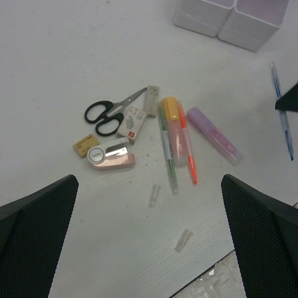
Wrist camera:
[request] From the tips of the fingers, how far is it to the purple marker @ (214, 135)?
[reply] Around 27.1 centimetres
